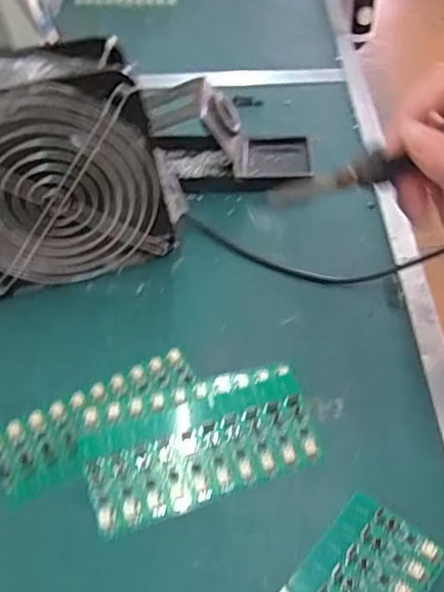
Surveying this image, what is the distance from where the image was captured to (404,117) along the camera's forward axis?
280 millimetres

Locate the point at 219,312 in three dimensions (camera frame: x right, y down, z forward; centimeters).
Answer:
(0.0, 1.5, 42.9)

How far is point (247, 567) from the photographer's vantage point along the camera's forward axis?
0.945ft

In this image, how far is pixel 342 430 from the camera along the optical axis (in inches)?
13.41

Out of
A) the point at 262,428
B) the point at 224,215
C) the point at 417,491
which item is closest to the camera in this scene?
the point at 417,491

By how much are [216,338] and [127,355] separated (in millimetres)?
66

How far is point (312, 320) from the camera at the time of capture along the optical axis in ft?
1.348

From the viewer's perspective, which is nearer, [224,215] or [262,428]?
[262,428]

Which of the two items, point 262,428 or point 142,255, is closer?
point 262,428

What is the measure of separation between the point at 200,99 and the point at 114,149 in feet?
0.425

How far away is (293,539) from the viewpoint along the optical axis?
0.968 ft

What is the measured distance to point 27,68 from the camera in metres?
0.371

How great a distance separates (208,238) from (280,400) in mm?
184

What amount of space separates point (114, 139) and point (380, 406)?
251 mm

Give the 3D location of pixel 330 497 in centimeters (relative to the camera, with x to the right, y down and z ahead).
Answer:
(6.5, 12.1, 30.8)

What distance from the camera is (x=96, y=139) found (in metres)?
0.395

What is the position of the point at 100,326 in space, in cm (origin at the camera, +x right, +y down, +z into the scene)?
(-9.0, 2.7, 43.5)

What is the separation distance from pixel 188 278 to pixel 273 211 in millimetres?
112

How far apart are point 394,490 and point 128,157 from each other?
11.23 inches

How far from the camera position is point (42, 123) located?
1.246ft

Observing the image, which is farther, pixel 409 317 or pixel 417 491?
pixel 409 317

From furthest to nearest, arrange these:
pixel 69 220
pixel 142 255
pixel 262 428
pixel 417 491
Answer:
pixel 142 255
pixel 69 220
pixel 262 428
pixel 417 491

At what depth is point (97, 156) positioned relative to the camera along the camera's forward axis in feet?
1.323
